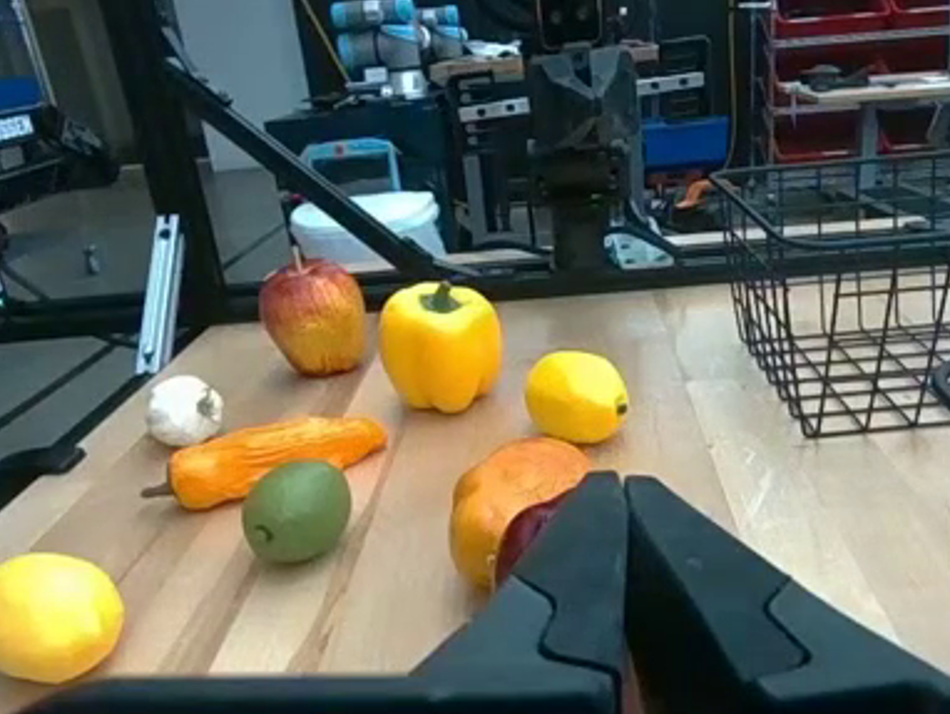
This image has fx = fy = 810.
Measuring distance in pixels from the image's bottom edge, which of the yellow pepper at (438, 317) or the orange fruit at (533, 466) is closer?
the orange fruit
If the picture loses rows of pixels from its bottom, does the orange fruit at (533, 466) outlast the yellow pepper at (438, 317)?
no
